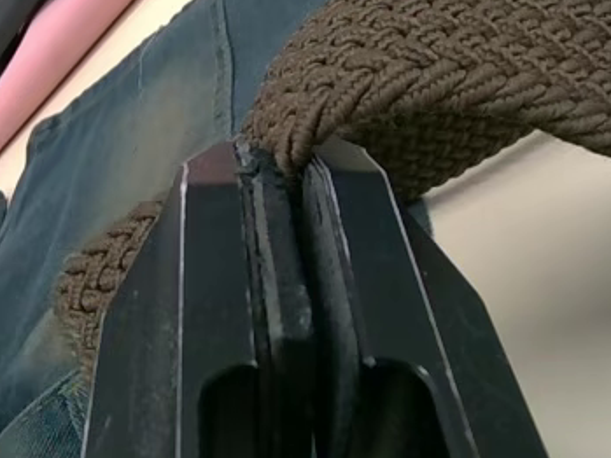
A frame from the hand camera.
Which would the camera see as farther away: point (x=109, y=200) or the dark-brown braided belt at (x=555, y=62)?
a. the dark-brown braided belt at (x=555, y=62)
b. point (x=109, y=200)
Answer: b
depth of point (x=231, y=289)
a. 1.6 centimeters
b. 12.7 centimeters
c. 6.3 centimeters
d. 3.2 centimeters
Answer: c
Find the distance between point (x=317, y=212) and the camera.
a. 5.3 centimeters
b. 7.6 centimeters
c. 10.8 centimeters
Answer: b
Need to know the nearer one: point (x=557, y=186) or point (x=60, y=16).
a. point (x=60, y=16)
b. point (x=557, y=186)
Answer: b
